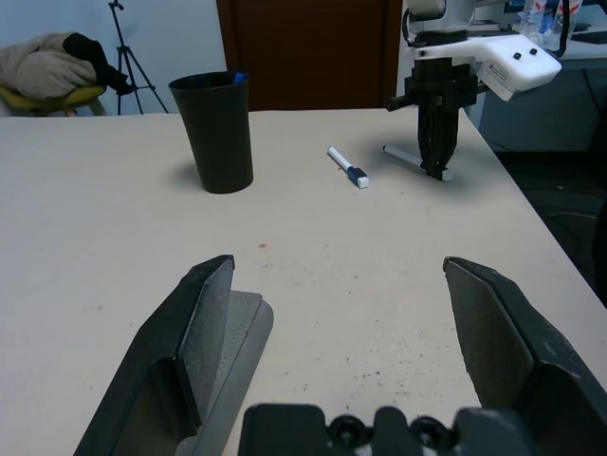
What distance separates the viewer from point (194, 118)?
13.99 inches

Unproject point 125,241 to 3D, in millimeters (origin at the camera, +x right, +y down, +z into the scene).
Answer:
(-167, 11, 341)

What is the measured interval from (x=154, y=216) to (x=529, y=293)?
1.107 feet

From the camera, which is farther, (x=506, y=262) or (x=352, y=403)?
(x=506, y=262)

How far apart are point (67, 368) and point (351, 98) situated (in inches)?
78.28

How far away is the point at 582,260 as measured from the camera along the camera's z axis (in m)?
1.360

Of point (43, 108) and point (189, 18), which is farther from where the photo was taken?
point (189, 18)

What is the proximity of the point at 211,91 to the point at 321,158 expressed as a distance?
177 millimetres

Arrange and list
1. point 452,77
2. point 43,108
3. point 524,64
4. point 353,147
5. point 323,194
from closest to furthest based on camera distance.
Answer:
point 524,64
point 452,77
point 323,194
point 353,147
point 43,108

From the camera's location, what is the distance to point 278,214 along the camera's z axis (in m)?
0.365

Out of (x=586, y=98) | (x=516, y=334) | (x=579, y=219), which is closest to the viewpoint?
(x=516, y=334)

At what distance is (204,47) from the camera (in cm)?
199.2

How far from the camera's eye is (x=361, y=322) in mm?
242

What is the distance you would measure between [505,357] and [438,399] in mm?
129

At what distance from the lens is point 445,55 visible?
0.317 meters

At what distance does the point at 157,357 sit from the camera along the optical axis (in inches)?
2.85

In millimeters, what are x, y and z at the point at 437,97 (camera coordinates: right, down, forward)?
(121, -122, 342)

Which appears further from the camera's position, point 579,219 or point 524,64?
point 579,219

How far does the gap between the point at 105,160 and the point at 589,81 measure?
221.7cm

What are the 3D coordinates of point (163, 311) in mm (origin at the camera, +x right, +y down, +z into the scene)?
(-33, 19, 85)

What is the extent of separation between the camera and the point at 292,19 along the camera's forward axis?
180.2 centimetres

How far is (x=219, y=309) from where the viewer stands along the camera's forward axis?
0.336ft

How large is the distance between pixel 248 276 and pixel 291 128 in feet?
1.144
